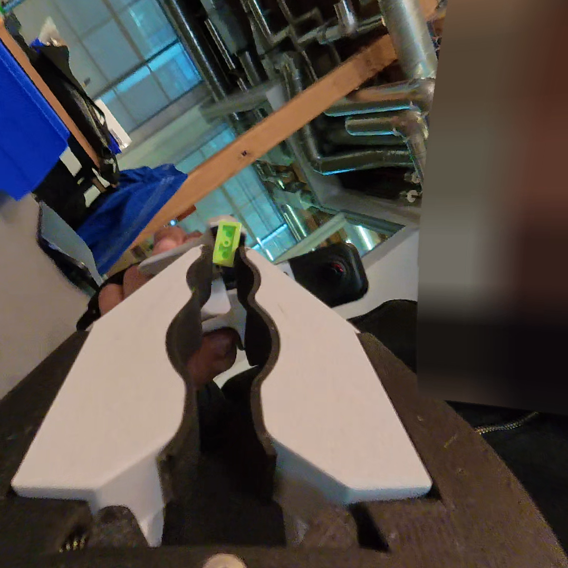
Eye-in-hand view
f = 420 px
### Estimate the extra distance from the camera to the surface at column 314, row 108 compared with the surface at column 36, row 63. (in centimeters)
Something like 169.7 centimetres.

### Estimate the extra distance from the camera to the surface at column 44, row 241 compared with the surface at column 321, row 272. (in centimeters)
Something like 15.0 centimetres.

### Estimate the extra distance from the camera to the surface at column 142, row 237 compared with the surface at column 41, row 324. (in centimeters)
Something like 238.5 centimetres.

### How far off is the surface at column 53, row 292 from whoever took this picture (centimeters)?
40.4 centimetres.

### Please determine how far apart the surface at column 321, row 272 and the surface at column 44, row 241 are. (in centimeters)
roughly 34.7 centimetres

